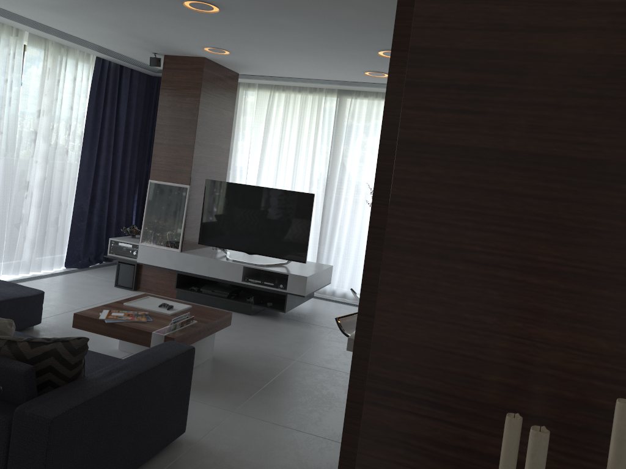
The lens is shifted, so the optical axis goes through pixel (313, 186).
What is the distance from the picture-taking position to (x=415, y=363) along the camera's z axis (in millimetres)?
705

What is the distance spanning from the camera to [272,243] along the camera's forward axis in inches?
216

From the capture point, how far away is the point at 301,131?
6.83 metres

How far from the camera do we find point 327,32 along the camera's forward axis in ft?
13.3

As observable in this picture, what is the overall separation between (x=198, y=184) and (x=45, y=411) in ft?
12.9

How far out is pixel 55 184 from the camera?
615 centimetres

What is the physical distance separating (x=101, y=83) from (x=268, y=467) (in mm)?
5255

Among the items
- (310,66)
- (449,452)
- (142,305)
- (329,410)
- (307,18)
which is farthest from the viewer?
(310,66)

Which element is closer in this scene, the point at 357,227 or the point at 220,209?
the point at 220,209

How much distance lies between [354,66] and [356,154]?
1.64 meters

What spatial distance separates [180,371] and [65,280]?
146 inches

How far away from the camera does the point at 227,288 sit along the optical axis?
18.3 feet

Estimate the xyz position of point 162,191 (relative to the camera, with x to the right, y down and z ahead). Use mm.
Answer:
(-1600, 54, 5734)

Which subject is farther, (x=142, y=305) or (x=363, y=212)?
(x=363, y=212)

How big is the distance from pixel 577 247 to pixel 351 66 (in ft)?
15.3

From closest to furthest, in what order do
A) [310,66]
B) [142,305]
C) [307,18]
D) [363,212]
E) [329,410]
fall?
[329,410]
[307,18]
[142,305]
[310,66]
[363,212]

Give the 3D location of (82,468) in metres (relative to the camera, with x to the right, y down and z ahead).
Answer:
(-0.91, 1.11, 2.12)

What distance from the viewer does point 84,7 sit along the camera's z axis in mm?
4190

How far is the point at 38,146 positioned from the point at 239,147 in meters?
2.39

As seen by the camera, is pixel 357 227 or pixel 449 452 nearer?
pixel 449 452

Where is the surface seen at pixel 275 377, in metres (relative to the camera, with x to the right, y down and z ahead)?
(-0.27, 1.37, 3.88)

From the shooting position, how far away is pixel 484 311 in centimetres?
68

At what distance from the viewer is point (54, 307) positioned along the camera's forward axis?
4870 mm
